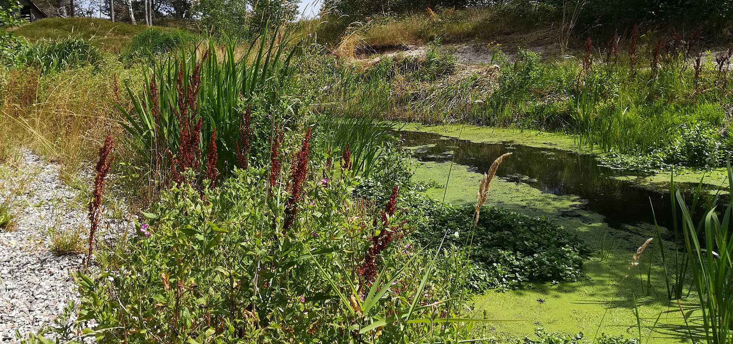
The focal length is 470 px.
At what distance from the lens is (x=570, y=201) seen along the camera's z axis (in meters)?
4.01

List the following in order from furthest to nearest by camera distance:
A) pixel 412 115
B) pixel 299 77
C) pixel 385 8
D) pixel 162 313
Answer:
pixel 385 8
pixel 412 115
pixel 299 77
pixel 162 313

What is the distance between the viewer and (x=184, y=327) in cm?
127

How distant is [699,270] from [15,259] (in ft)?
10.8

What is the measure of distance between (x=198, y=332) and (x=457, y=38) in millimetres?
12753

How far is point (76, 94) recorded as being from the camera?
5.15m

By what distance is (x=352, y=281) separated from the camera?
1.55 m

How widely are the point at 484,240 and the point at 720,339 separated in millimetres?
1645

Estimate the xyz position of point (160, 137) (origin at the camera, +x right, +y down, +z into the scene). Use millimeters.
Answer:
(-1485, -247, 3381)

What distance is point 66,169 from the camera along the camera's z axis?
3658 mm

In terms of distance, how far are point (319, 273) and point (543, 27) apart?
42.0ft

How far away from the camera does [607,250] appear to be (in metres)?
3.04

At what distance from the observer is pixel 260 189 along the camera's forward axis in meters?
1.84

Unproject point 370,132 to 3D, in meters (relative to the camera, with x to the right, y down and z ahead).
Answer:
(0.04, -0.39, 4.72)

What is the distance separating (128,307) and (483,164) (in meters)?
4.40

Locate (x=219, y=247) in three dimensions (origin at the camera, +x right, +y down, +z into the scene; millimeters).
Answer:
(-468, 240, 1487)

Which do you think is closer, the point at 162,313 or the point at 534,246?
the point at 162,313

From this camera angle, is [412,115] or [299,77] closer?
[299,77]

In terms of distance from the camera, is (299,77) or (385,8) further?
(385,8)

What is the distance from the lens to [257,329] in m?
1.41

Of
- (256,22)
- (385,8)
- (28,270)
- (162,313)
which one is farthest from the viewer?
(385,8)

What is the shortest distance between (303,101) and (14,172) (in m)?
2.15

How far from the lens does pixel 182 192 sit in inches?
70.9
